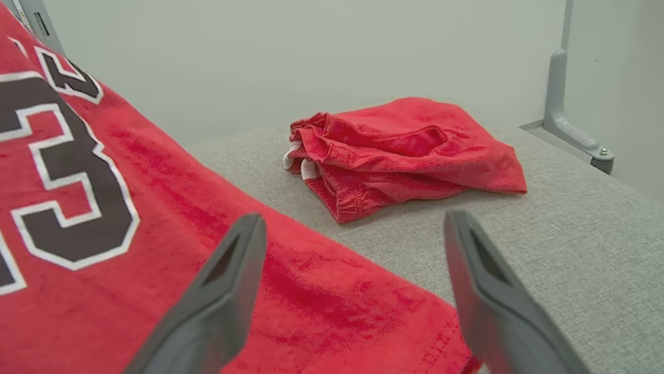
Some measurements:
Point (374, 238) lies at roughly 31.1 cm from the camera.
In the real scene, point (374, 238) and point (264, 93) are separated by 59.6 cm, point to point.
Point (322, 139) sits 30.7 cm from the camera.
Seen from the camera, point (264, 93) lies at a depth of 84.6 cm.
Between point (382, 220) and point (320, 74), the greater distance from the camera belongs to point (320, 74).
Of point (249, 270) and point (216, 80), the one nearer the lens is point (249, 270).
